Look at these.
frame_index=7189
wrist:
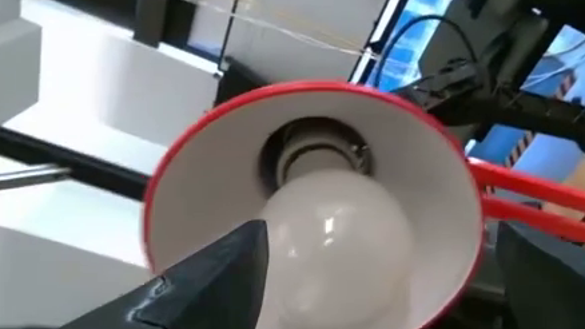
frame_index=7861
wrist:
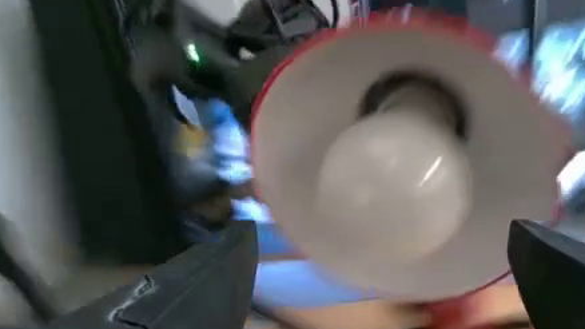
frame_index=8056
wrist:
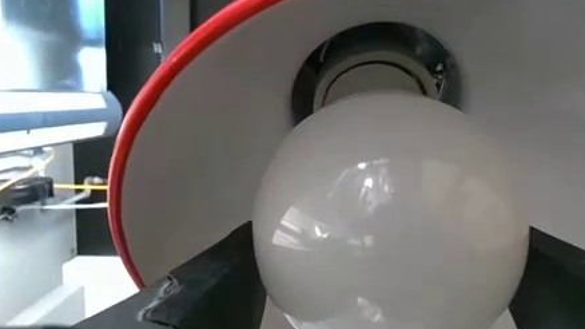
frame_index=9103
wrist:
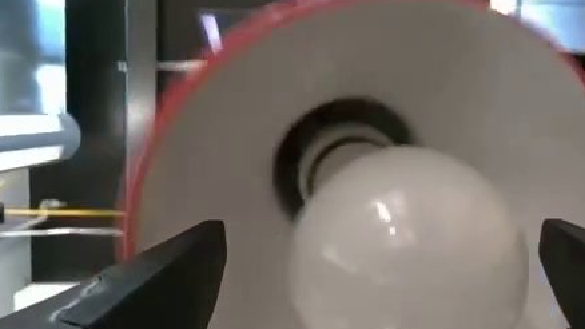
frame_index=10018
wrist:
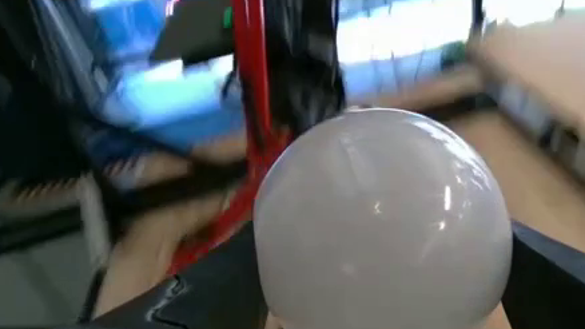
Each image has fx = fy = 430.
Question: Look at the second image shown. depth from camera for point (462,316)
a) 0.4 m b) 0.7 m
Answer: b

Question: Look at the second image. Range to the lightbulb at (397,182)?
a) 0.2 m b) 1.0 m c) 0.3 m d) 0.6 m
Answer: a

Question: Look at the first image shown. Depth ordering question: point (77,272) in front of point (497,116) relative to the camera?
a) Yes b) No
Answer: b

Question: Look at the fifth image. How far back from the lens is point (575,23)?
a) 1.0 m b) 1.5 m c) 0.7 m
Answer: a

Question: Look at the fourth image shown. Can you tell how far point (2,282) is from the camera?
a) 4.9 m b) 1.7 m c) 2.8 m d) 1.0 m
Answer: c

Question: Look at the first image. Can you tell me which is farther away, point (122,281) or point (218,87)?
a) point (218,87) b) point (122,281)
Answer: a

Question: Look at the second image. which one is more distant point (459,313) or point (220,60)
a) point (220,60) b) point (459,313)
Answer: b

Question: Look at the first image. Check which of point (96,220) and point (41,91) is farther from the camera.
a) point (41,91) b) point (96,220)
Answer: a

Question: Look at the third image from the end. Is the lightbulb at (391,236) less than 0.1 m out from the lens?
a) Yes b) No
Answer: a

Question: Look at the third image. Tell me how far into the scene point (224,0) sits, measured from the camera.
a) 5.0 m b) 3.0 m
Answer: b

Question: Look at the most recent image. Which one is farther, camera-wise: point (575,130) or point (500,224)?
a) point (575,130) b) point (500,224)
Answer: a

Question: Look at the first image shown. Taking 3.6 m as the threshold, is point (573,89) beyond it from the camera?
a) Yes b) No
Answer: b

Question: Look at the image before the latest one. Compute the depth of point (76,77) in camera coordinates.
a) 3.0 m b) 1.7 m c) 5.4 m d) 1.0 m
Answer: a

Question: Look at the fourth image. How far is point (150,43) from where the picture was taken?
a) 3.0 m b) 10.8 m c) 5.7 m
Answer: a

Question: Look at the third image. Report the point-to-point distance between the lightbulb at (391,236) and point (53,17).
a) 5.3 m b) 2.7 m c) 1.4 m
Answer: b

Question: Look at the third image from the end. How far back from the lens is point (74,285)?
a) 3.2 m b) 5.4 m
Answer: a

